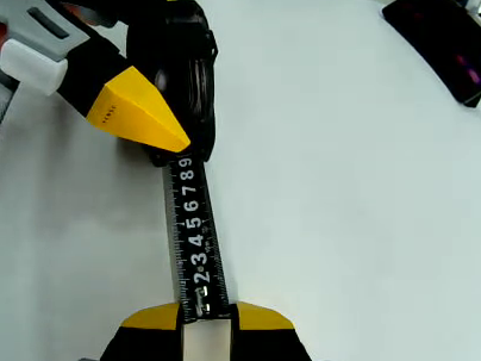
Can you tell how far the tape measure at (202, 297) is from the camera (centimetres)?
11
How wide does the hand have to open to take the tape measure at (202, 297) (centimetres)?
2
